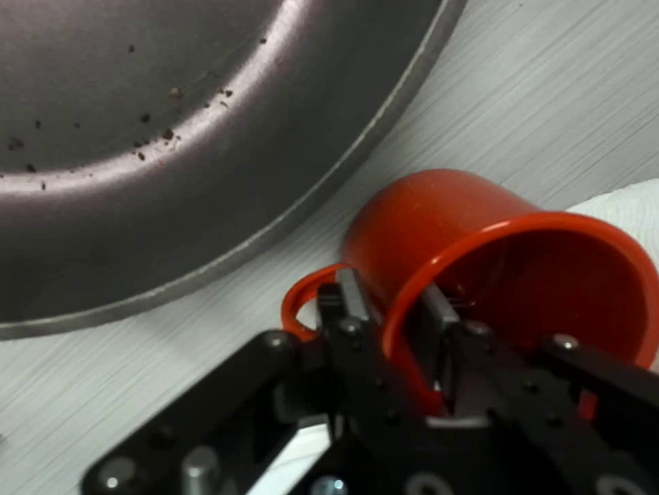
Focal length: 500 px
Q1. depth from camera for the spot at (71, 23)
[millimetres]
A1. About 174 mm

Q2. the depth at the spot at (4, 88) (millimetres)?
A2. About 179 mm

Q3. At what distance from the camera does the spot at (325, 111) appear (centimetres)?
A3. About 17.4 cm

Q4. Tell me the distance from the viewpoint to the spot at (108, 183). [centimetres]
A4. About 19.6 cm

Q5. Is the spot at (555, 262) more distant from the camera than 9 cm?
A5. Yes

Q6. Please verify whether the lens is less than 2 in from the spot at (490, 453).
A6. No

